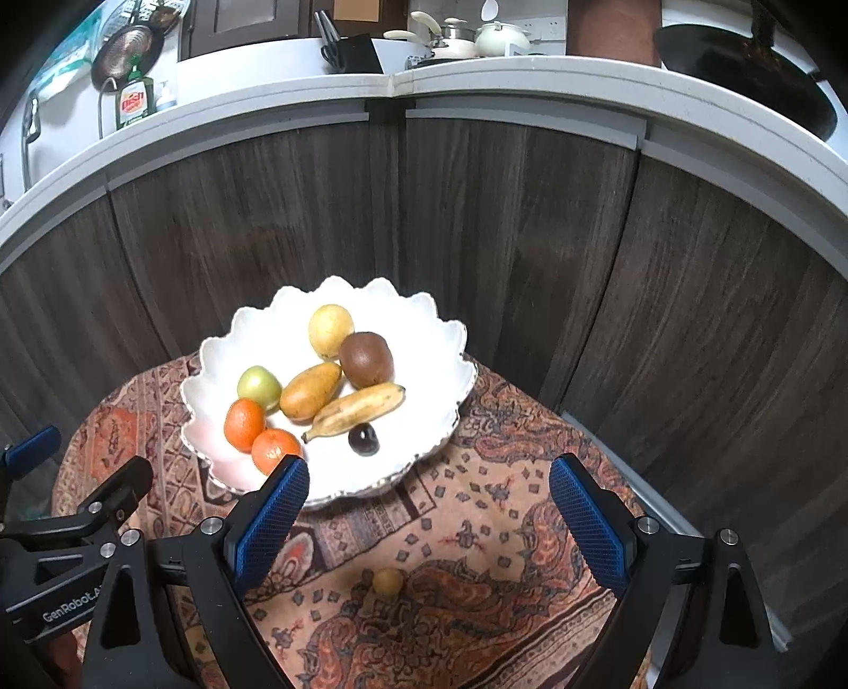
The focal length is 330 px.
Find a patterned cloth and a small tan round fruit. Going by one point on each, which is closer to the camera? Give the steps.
Patterned cloth: at (498, 603), depth: about 19.2 cm
Small tan round fruit: at (331, 324), depth: about 34.8 cm
Comparison: 19.2 < 34.8
Closer to the camera: patterned cloth
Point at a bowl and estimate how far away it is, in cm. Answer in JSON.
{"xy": [434, 371], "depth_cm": 32.6}
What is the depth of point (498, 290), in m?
0.395
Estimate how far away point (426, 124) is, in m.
0.361
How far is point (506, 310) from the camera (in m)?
0.399
